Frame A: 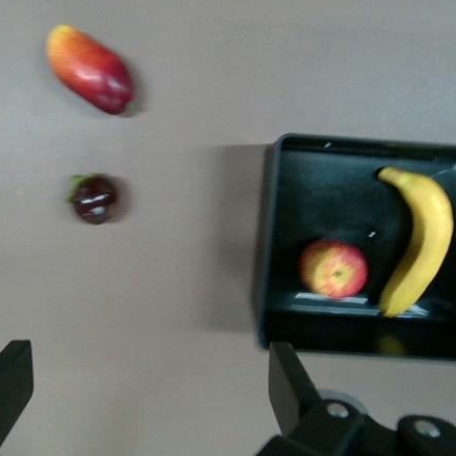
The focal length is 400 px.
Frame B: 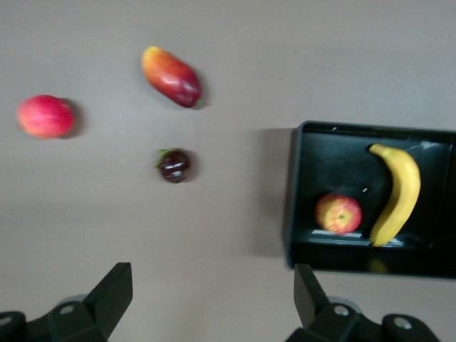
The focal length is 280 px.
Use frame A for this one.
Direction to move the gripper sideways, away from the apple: left.
